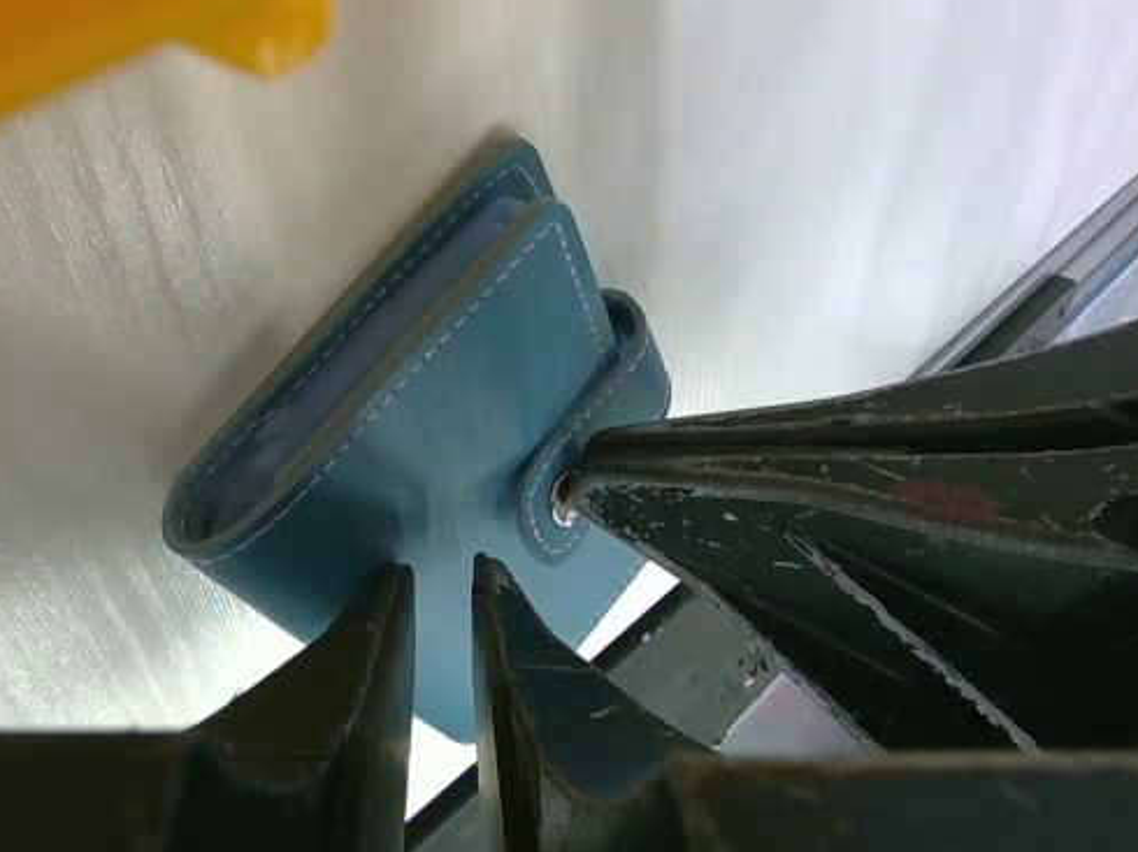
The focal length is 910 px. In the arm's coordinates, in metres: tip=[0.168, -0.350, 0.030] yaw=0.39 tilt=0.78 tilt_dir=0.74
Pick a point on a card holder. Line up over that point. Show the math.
Card holder: pixel (414, 435)
Where the gripper would land: (364, 525)
Offset right in the image: about -0.003 m
Offset up in the image: about 0.028 m
Image right, in the arm's axes = (cos(yaw), sin(yaw)) = (cos(0.39), sin(0.39)) = (0.925, 0.380)
Image up, in the arm's axes = (-sin(yaw), cos(yaw)) = (-0.380, 0.925)
Move = offset right * image right + offset up * image up = -0.003 * (0.925, 0.380) + 0.028 * (-0.380, 0.925) = (-0.013, 0.025) m
New position = tip + move = (0.168, -0.350) + (-0.013, 0.025) = (0.155, -0.325) m
Distance to move = sqrt((-0.013)^2 + 0.025^2) = 0.028 m
Already lined up (within 0.02 m)? 0.028 >= 0.02, so no
